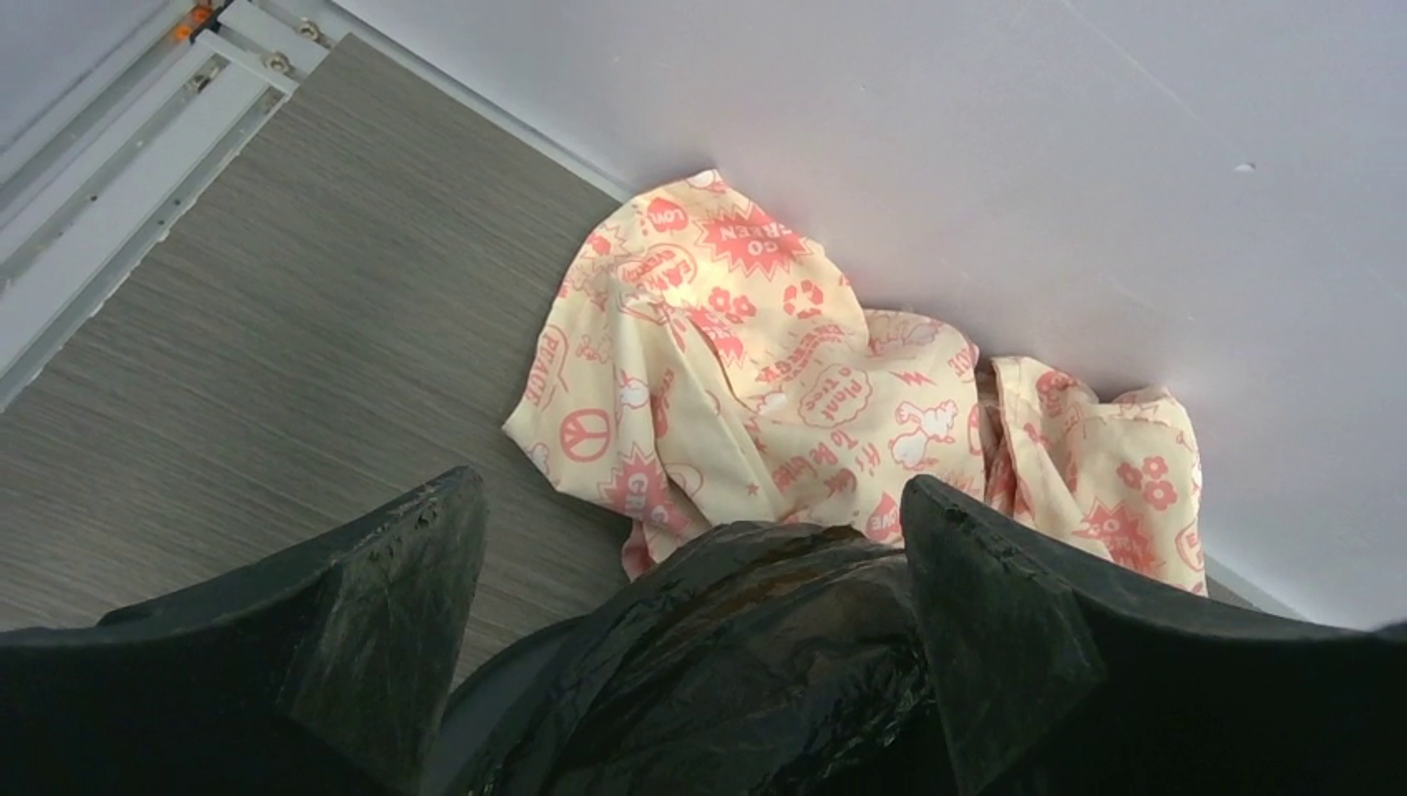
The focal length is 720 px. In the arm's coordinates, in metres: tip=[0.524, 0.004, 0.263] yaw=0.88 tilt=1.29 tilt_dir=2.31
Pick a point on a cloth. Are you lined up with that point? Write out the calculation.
Cloth: at (818, 397)
Going straight down, the gripper lands at: (479, 601)
Offset right in the image ≈ 0.157 m
Offset up in the image ≈ 0.112 m
Image right, in the arm's axes = (cos(yaw), sin(yaw)) = (cos(0.88), sin(0.88)) = (0.637, 0.771)
Image up, in the arm's axes = (-sin(yaw), cos(yaw)) = (-0.771, 0.637)
Move = offset right · image right + offset up · image up = 0.157 · (0.637, 0.771) + 0.112 · (-0.771, 0.637) = (0.014, 0.192) m
Goal = tip + move = (0.524, 0.004) + (0.014, 0.192) = (0.538, 0.196) m
Distance to move = √(0.014² + 0.192²) = 0.193 m
Lined up (within 0.02 m)? 0.193 ≥ 0.02, so no
